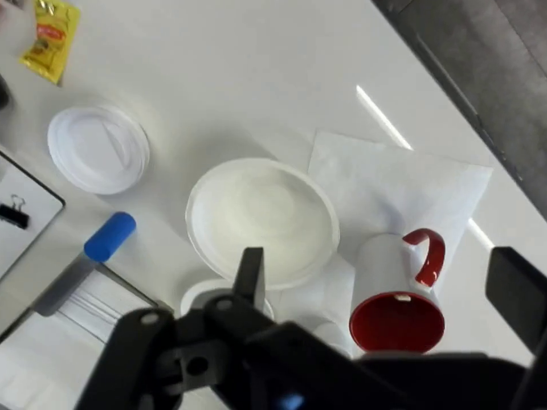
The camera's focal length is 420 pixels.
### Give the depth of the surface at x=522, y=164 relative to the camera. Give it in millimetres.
1262 mm

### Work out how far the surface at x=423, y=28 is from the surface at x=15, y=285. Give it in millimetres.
1103 mm

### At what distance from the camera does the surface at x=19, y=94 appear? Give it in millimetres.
448 mm

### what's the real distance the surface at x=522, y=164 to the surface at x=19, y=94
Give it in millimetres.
1321 mm

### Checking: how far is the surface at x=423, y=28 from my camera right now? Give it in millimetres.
1125 mm

